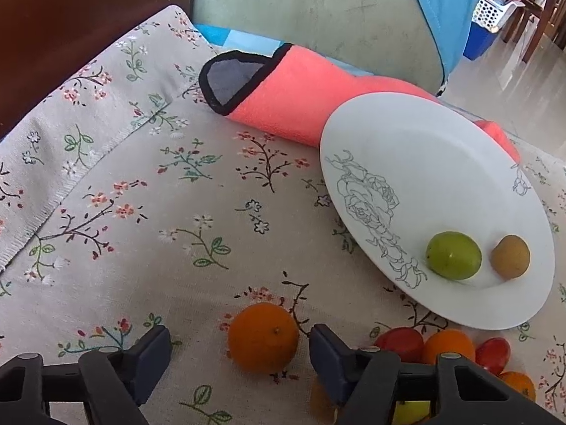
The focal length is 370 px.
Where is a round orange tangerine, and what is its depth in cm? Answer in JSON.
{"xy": [263, 336], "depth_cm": 14.9}
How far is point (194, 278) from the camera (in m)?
0.185
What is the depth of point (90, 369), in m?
0.088
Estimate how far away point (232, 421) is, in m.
0.148
